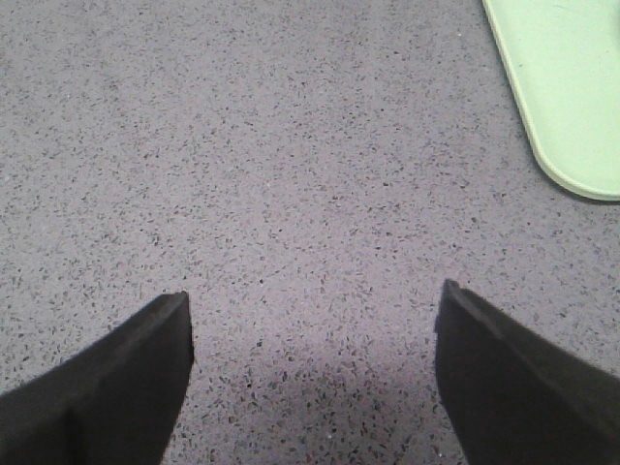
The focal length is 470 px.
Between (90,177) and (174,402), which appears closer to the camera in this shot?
(174,402)

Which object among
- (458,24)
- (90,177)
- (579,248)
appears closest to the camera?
(579,248)

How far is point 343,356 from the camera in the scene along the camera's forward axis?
227mm

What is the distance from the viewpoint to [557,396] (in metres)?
0.071

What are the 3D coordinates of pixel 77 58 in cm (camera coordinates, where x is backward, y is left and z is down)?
(-35.2, 17.1, -11.2)

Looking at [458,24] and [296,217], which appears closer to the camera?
[296,217]

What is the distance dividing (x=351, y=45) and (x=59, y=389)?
32.4 centimetres

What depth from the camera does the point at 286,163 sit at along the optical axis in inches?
11.48

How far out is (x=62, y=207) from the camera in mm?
280

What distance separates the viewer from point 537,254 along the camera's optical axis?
25.2 centimetres

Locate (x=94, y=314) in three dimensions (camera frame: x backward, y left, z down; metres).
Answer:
(-0.243, 0.110, 0.052)

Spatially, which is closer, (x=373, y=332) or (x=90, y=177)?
(x=373, y=332)

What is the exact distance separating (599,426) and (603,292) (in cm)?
20.8

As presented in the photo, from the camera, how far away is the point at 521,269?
248 mm

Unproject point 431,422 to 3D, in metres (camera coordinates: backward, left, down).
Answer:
(-0.210, -0.053, 0.093)

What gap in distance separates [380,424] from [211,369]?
0.267ft

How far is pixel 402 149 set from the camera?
29.4 cm

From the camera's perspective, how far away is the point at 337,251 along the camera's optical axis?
0.258 m

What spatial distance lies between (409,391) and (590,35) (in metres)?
0.289

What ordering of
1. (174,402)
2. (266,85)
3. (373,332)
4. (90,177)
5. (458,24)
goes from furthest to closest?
(458,24) > (266,85) > (90,177) > (373,332) > (174,402)

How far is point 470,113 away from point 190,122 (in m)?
0.183

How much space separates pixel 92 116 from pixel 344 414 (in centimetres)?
24.6

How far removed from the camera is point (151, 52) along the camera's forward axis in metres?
0.353
